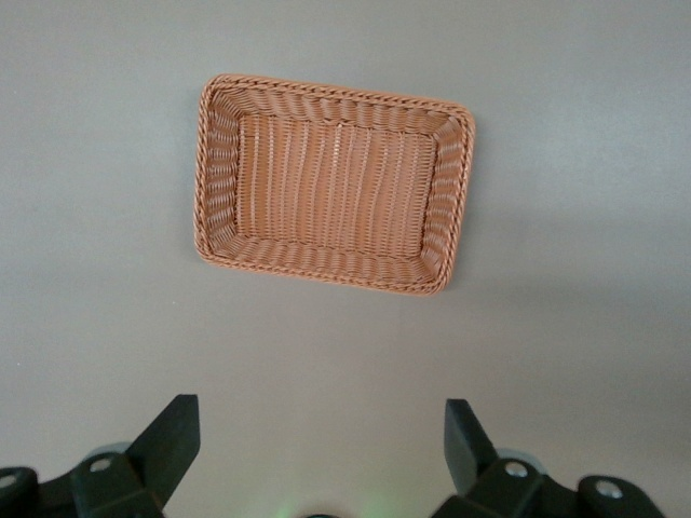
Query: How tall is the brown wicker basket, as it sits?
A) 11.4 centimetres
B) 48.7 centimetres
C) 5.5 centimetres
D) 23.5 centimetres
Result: C
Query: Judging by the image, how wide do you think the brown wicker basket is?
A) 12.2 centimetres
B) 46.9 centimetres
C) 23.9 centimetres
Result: C
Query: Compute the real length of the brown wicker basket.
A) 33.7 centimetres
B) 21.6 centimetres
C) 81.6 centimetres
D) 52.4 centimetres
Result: A
